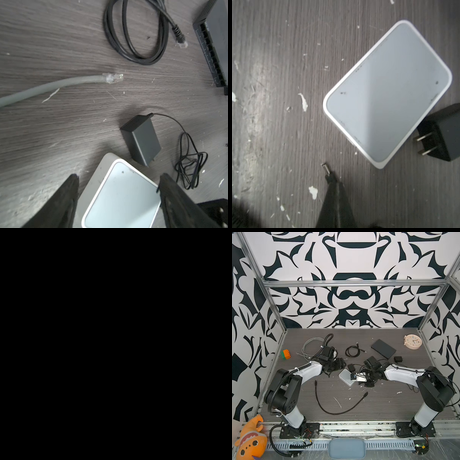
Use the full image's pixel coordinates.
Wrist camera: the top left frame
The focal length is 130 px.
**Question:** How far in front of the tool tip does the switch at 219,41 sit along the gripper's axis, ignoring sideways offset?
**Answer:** The switch at 219,41 is 232 mm ahead.

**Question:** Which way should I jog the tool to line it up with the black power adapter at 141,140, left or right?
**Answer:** My answer: right.

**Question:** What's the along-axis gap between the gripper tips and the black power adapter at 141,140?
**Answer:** Roughly 59 mm ahead of the tips.

